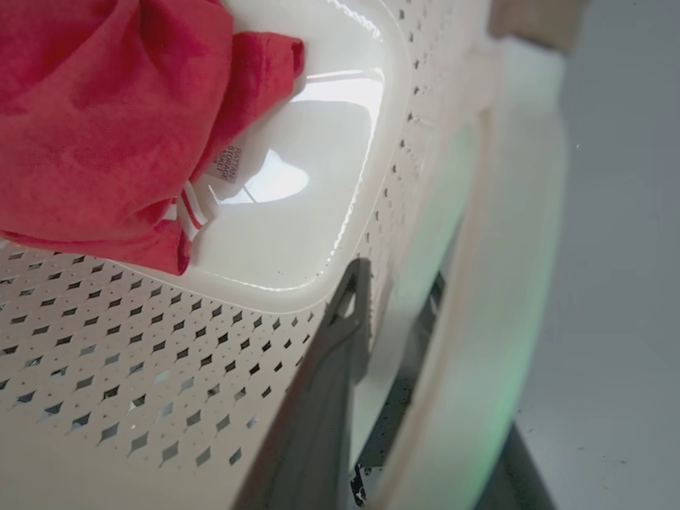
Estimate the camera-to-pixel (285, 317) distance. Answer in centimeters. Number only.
27
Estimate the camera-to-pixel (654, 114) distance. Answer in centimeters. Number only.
38
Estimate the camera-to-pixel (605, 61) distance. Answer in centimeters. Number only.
37
